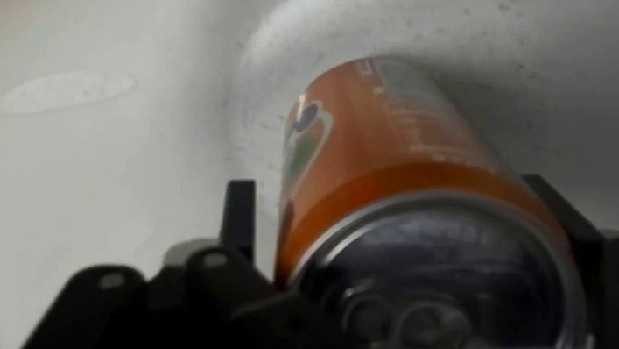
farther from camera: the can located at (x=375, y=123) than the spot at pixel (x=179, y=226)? Nope.
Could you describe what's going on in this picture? An orange drink can lies on its side with its metal top facing the camera, and dark gripper parts are visible on either side of it. It rests against a pale, speckled surface that looks smooth and curved in places. The picture is somewhat blurry.
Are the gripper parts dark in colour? Yes, the gripper parts look black.
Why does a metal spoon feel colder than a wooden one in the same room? Metal conducts heat away from your hand faster than wood does, so it feels colder even at the same temperature.
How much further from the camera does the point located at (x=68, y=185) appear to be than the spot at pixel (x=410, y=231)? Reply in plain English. 72 millimetres behind.
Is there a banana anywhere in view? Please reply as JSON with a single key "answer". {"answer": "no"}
